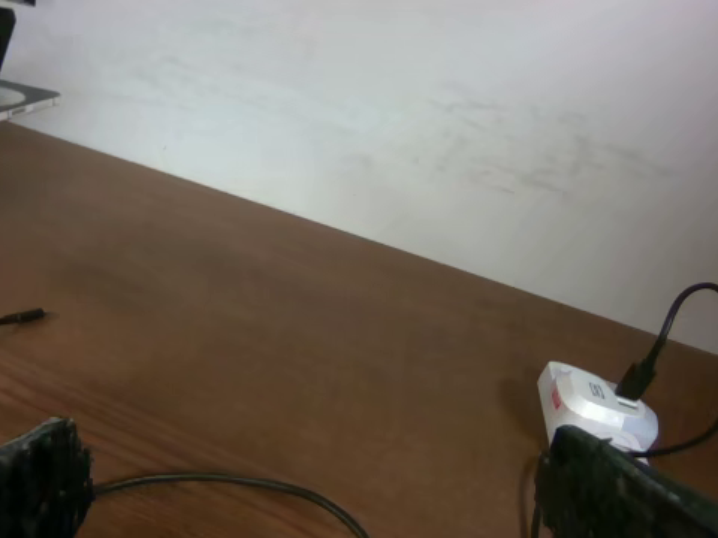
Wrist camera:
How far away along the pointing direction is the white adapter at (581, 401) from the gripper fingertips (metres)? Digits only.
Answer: 0.197
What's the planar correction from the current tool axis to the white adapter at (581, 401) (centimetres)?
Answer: right by 18.1; down by 15.3
